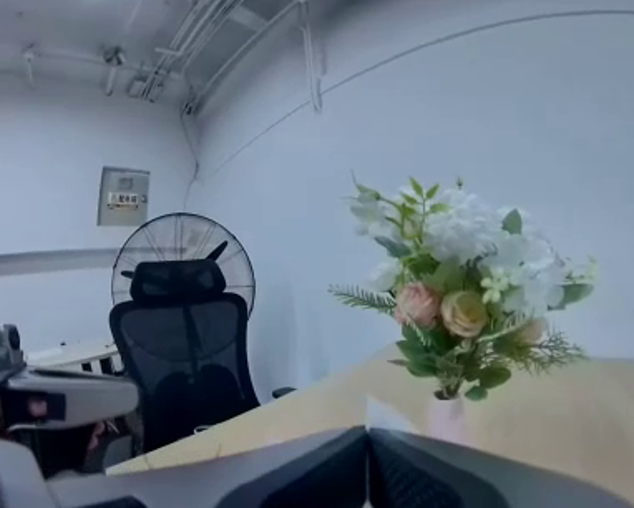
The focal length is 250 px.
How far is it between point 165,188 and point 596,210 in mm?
3160

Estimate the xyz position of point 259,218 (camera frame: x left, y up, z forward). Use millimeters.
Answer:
(392, 247, 1782)

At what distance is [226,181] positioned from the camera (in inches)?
86.19

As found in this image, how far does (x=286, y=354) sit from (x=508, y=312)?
5.106ft

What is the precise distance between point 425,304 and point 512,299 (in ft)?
0.210

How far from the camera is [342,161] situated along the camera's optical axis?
50.72 inches

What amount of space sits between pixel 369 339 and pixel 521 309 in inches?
41.09

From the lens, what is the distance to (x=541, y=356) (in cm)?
14.3

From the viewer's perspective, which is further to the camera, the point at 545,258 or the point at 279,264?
the point at 279,264

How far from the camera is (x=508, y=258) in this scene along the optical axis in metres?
0.136

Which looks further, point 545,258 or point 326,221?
point 326,221

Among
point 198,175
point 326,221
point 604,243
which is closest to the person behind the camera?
point 604,243

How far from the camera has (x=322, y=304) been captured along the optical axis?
1321 millimetres

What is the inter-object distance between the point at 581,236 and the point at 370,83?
46.72 inches

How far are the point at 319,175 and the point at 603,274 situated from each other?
4.418 ft

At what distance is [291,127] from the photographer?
1.624 metres

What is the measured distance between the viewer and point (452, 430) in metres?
0.206

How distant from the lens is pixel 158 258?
1289mm

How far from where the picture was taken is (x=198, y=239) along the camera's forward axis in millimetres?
1335

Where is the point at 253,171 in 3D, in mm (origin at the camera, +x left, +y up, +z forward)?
(473, 605, 1897)

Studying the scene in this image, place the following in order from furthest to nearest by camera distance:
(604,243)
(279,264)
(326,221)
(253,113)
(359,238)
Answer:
(253,113), (279,264), (326,221), (359,238), (604,243)

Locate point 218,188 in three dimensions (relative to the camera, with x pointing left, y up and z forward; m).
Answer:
(0.880, 0.593, 2.286)

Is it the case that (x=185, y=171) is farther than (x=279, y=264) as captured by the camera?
Yes
